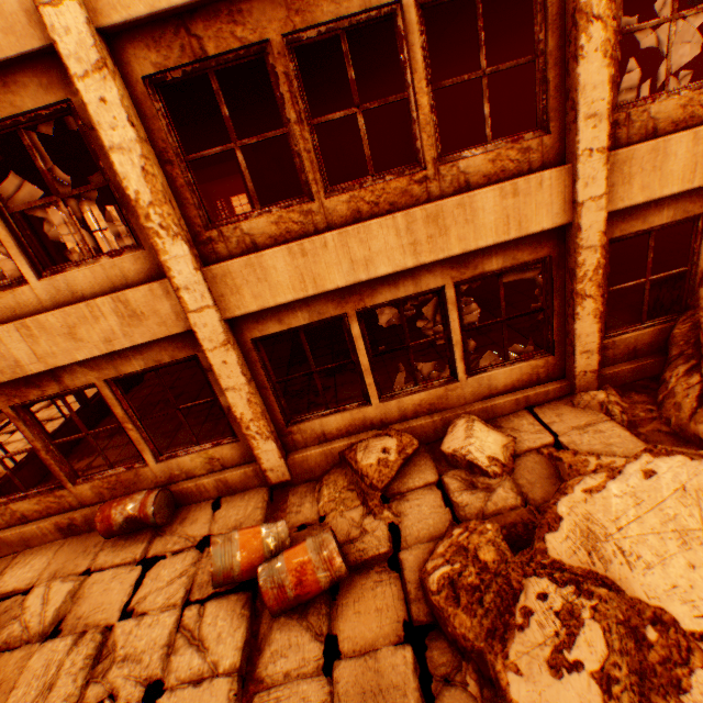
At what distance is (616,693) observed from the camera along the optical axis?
2.25 meters

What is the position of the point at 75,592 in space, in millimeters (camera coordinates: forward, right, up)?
(4715, -3706, -3234)

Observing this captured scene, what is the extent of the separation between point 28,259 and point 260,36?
367 cm

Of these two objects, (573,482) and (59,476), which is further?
(59,476)

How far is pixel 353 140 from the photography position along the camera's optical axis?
34.6ft

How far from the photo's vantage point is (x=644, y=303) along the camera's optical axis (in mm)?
5246

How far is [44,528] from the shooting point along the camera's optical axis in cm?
571

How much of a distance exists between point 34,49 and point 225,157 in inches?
391

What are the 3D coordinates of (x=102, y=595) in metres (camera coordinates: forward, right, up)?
(4.61, -3.26, -3.20)

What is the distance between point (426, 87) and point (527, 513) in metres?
4.93

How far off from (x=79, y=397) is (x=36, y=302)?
4.91 m

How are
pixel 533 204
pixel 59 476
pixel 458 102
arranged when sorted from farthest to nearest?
1. pixel 458 102
2. pixel 59 476
3. pixel 533 204

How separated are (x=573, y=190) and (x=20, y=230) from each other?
660 centimetres

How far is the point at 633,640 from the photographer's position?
8.05 feet

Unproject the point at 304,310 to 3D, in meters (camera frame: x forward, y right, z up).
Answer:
(4.74, -0.63, 0.56)

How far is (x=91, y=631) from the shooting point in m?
4.09

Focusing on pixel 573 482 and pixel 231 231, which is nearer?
pixel 573 482

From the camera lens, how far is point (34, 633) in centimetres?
432

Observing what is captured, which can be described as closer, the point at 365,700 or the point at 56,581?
the point at 365,700

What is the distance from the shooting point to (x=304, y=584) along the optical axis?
3.66 meters

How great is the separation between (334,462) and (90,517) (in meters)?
4.05

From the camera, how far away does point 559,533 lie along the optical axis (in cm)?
320

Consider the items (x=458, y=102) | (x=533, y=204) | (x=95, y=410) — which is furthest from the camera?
(x=458, y=102)
